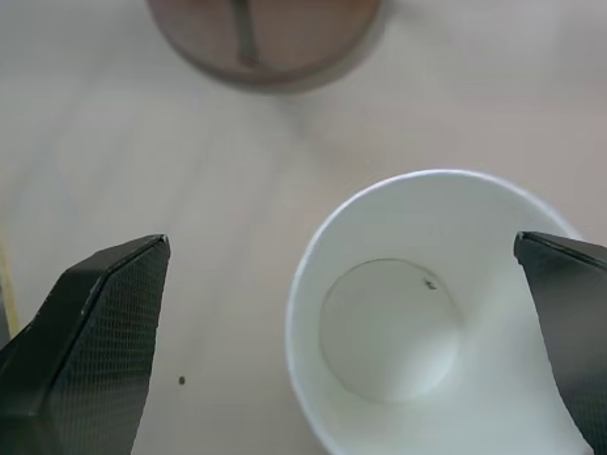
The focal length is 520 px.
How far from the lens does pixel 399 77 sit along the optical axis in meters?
0.225

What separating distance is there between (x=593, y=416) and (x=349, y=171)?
0.148 m

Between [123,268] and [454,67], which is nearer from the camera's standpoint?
[123,268]

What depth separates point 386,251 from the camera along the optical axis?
0.194 m

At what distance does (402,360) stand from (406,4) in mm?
157

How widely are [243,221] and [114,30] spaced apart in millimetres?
106

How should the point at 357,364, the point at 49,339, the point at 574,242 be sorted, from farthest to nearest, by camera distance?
the point at 357,364
the point at 574,242
the point at 49,339

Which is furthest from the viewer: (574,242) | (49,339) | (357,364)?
(357,364)

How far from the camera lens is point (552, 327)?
0.297 ft

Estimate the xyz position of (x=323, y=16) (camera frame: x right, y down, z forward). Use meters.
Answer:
(0.009, -0.093, 0.221)

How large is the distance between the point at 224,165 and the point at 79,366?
15.8cm

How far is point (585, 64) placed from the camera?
230mm

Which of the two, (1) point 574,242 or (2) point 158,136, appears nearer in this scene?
(1) point 574,242

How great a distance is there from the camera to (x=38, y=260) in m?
0.204

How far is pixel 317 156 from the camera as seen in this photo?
217mm

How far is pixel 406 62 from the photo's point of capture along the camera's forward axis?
0.744ft

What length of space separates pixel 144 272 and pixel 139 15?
17.9 cm

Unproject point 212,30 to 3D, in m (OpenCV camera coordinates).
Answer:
(-0.039, -0.085, 0.217)

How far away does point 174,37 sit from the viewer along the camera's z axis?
0.711 ft

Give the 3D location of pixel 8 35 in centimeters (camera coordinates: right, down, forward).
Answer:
(-13.2, -8.6, 22.2)

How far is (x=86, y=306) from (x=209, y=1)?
7.39 inches

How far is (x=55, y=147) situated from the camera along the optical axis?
21.3 centimetres
